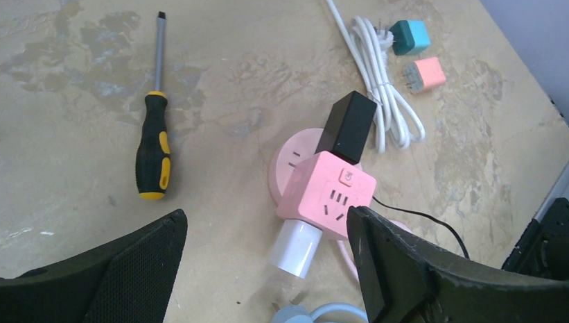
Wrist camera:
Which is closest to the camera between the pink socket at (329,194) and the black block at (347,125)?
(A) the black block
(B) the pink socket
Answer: B
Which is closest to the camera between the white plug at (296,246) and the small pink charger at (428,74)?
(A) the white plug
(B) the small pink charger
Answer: A
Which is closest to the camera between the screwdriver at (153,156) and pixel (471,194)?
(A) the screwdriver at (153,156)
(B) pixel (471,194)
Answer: A
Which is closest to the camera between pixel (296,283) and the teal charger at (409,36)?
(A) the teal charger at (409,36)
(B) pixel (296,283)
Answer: B
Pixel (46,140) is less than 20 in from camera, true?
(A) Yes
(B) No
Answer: A
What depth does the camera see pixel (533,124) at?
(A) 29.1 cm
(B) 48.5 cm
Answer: B
